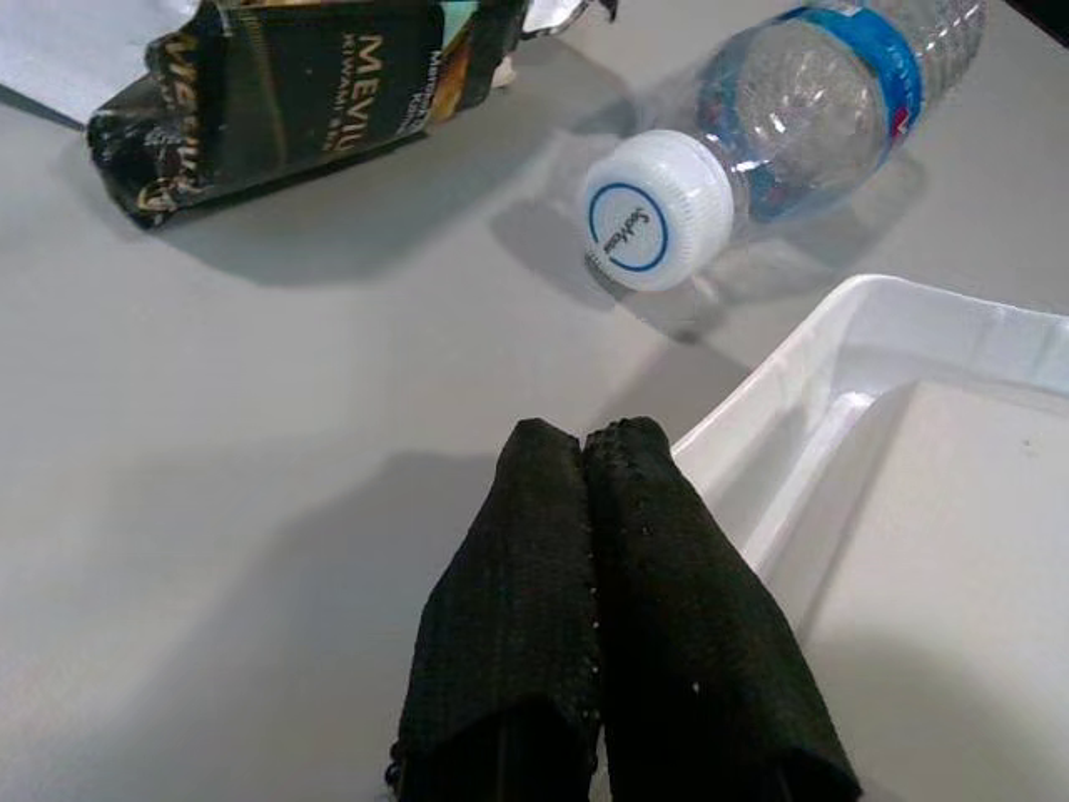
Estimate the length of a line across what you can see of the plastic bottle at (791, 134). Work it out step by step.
Actual size: about 5.0 cm
Endpoints: (740, 35), (827, 205)
Apparent size = sqrt((827 - 740)^2 + (205 - 35)^2) = 191 px
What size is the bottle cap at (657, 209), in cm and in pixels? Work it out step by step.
Actual size: about 3.6 cm
Endpoints: (592, 258), (719, 163)
Apparent size = sqrt((719 - 592)^2 + (258 - 163)^2) = 159 px
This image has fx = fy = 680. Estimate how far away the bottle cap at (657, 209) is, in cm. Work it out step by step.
Distance from the camera = focal length * actual size / apparent size = 680 * 3.6 / 159 = 15.4 cm
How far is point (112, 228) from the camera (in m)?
0.125
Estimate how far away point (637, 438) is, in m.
0.092
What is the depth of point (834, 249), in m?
0.206
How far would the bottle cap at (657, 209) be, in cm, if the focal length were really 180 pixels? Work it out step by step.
Distance from the camera = focal length * actual size / apparent size = 180 * 3.6 / 159 = 4.1 cm
